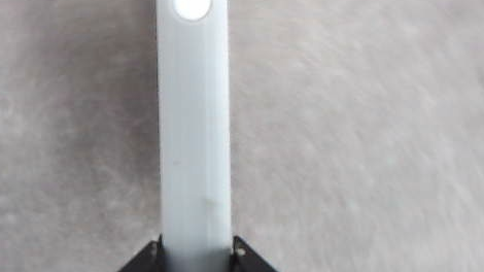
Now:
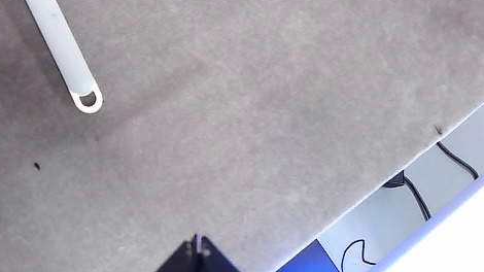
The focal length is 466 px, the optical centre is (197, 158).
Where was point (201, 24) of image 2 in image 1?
[382, 235]
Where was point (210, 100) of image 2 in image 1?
out of view
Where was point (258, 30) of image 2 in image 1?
[455, 264]
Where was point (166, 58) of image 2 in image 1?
[325, 270]
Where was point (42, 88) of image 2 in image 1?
hidden
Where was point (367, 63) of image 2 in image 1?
out of view
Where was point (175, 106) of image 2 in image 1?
out of view
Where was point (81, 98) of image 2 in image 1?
out of view
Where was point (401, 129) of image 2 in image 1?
out of view
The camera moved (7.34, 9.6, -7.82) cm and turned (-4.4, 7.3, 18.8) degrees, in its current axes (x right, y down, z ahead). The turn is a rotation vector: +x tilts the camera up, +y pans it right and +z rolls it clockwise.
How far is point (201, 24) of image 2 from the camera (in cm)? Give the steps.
Match in image 1: (382, 235)
Lens distortion: small
Without the rotation = (382, 235) rotated by (4.4, -7.3, -18.8) degrees = (325, 146)
Shift in x = 325 - 201 = 124 px
Pixels from centre = 325 - 197 = 128 px
Depth = (focal length * move right - pixels from centre * move ahead) / shift = (466 * 7.34 - 128 * (-7.82)) / 124 = (3420.44 - (-1000.96)) / 124 = 4421.4 / 124 = 35.7 cm
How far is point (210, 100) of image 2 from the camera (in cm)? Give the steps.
Match in image 1: out of view, so can't triangulate
Depth by eye: about 35.0 cm
